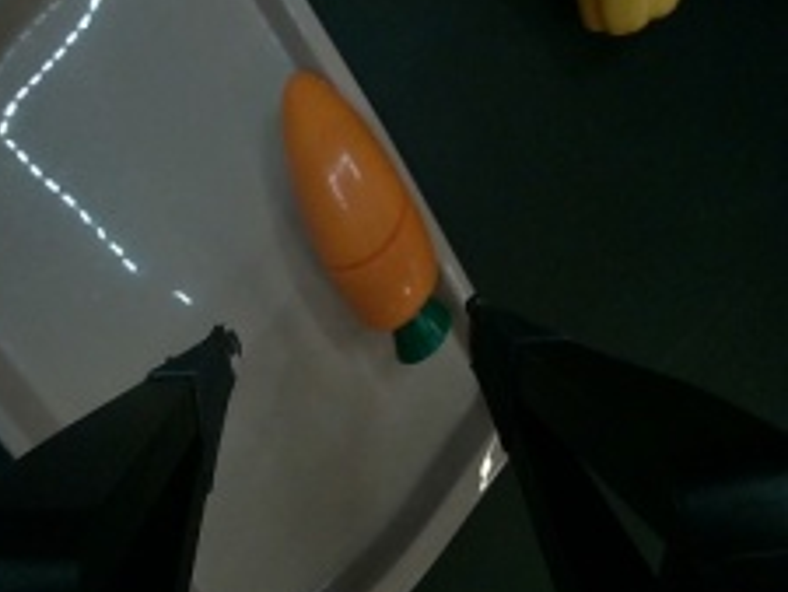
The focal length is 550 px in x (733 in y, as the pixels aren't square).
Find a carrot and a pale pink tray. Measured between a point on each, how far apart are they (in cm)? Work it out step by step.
Carrot: at (358, 197), depth ≈ 16.5 cm
Pale pink tray: at (103, 120), depth ≈ 17.8 cm
Difference in the image plane ≈ 8.5 cm
Depth difference = 17.8 − 16.5 = 1.3 cm
Straight-line distance = √(difference in the image plane² + depth difference²) = √(8.5² + 1.3²) = 8.6 cm
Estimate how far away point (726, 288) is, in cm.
22.0
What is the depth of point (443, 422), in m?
0.210
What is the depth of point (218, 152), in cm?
18.5
